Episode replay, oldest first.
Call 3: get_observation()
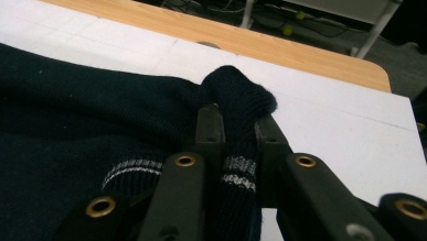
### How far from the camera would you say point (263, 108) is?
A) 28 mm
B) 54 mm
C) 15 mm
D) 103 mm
D) 103 mm

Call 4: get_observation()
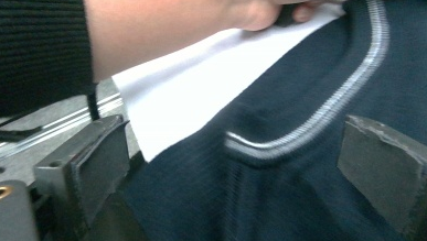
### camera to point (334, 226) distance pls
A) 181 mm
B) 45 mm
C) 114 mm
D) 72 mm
C) 114 mm

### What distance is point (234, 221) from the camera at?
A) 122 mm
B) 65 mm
A) 122 mm

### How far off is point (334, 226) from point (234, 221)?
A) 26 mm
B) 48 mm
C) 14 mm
B) 48 mm

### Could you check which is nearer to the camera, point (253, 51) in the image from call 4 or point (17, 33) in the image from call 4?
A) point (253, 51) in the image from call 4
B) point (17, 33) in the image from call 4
B) point (17, 33) in the image from call 4

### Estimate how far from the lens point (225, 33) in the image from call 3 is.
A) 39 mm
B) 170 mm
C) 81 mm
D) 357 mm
D) 357 mm

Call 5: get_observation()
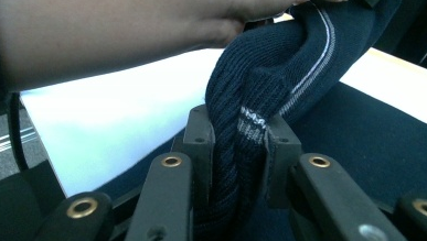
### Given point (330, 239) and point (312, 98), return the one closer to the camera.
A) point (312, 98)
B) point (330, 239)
B) point (330, 239)

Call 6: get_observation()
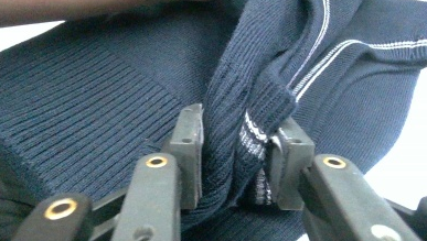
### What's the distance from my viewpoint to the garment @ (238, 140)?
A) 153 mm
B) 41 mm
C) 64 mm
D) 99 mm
D) 99 mm

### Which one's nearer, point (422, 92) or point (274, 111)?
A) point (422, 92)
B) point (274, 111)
B) point (274, 111)

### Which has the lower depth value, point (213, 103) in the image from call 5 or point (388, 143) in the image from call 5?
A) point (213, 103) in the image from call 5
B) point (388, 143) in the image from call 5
A) point (213, 103) in the image from call 5

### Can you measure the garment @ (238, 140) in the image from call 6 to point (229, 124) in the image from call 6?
8 mm

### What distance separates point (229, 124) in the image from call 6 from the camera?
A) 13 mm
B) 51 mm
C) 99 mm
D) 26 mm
C) 99 mm

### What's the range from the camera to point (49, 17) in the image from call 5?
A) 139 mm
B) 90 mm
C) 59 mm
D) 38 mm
B) 90 mm

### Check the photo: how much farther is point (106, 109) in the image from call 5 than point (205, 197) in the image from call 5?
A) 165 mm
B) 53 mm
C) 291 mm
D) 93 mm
A) 165 mm

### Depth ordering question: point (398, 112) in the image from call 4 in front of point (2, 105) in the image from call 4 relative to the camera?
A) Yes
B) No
B) No

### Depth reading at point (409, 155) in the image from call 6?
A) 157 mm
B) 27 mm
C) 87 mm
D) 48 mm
A) 157 mm

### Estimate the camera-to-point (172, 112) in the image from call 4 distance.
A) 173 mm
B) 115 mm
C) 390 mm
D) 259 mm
A) 173 mm

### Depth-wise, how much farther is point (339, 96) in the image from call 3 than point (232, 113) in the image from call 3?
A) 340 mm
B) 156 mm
B) 156 mm

